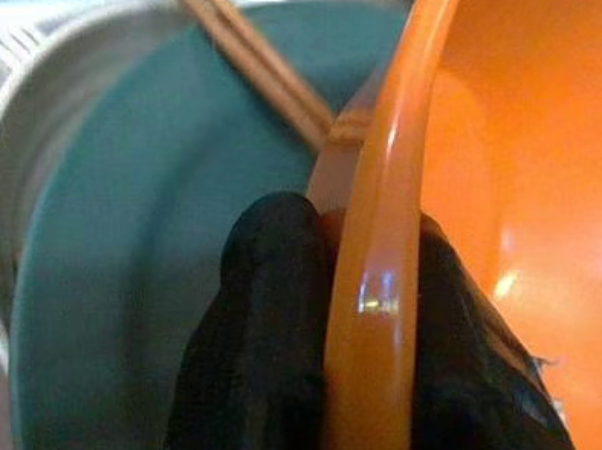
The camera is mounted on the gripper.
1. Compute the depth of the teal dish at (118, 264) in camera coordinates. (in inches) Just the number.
6.1
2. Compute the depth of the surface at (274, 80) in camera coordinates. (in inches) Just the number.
7.2
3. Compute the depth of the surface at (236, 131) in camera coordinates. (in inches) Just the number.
7.3
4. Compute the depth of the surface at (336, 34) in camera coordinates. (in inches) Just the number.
8.3
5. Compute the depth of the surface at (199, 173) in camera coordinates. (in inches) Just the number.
7.0
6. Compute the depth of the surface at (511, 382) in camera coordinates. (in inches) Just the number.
2.5
